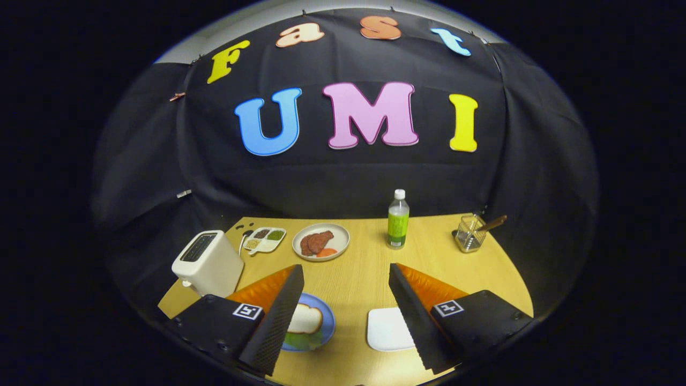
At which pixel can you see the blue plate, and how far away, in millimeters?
(328, 320), 303 millimeters

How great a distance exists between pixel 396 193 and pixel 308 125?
17.55 inches

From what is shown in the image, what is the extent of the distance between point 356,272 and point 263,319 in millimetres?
446

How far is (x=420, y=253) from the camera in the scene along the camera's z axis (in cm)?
50.2

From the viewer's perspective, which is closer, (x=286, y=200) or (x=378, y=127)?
(x=378, y=127)

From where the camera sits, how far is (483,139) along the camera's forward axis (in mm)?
567

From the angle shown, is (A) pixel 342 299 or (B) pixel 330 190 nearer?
(A) pixel 342 299

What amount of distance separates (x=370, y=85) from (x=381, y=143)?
27.2cm

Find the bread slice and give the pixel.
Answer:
(305, 318)

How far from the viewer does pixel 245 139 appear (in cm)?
65.1

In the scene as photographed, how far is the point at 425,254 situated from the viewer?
0.493 meters

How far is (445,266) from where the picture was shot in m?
0.430

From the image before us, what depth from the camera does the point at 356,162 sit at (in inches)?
26.60

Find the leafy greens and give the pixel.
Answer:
(300, 340)

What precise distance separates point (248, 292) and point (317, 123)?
2.179ft

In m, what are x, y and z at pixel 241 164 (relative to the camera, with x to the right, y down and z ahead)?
(-0.505, -0.196, 0.714)

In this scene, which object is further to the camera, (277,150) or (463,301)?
(277,150)

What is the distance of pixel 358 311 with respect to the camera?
34.0 cm

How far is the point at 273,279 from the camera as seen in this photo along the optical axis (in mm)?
112

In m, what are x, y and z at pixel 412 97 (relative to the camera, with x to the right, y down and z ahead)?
(0.247, -0.446, 0.527)
